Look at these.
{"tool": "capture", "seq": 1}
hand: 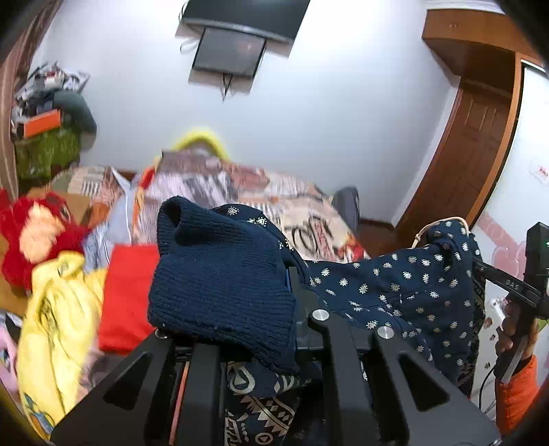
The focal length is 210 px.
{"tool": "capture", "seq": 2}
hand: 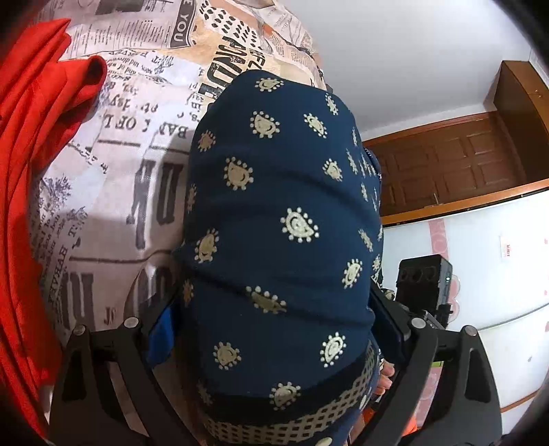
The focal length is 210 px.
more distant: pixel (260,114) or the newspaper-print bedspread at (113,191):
The newspaper-print bedspread at (113,191)
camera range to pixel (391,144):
1.724 m
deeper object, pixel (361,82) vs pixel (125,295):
Pixel (361,82)
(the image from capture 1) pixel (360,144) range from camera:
1.570 m
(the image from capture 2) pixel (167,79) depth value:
0.151 m
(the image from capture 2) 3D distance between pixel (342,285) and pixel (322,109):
0.073 m
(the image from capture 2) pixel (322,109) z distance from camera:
0.082 m
